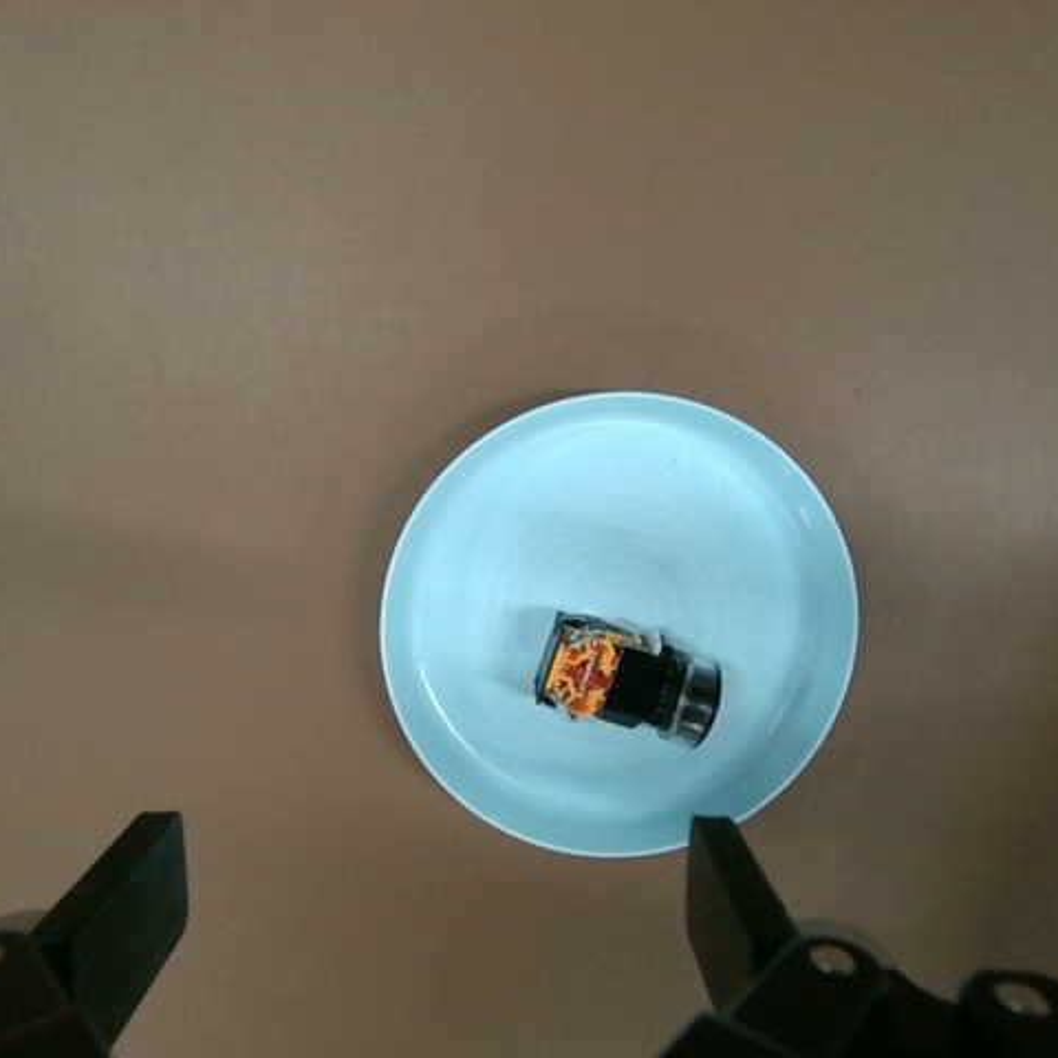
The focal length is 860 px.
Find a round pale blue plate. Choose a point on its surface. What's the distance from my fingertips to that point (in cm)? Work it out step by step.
Where the fingertips would meet: at (436, 861), depth ~ 16.4 cm
Round pale blue plate: at (638, 508), depth ~ 34.0 cm
Forward = object depth - fingertip depth = 34.0 - 16.4 = 17.6 cm
Right of the fingertips ~ 6.9 cm
Down from the fingertips ~ -7.4 cm
Total distance = sqrt(forward**2 + right**2 + down**2) = sqrt(17.6**2 + 6.9**2 + (-7.4)**2) = 20.3 cm
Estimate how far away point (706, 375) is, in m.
0.336
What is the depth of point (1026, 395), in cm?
33.8
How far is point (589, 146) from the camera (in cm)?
32.2
